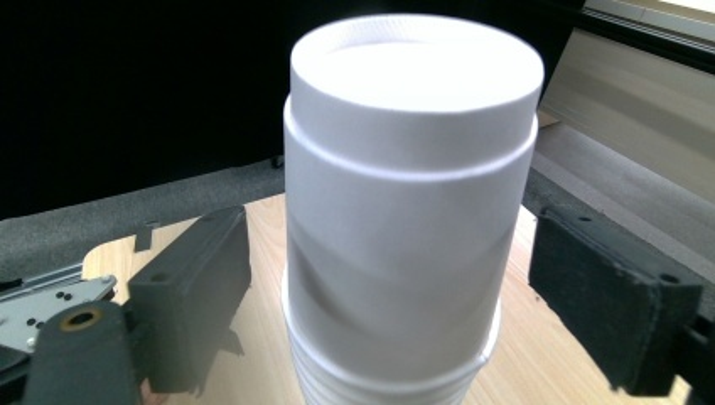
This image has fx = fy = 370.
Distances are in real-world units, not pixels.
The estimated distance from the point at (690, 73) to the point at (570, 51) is 0.4 metres.
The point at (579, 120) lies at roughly 1.4 metres from the camera.
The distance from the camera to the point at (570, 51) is 1.4 metres.
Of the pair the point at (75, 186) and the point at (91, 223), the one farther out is the point at (91, 223).
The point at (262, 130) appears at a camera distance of 1.3 metres.
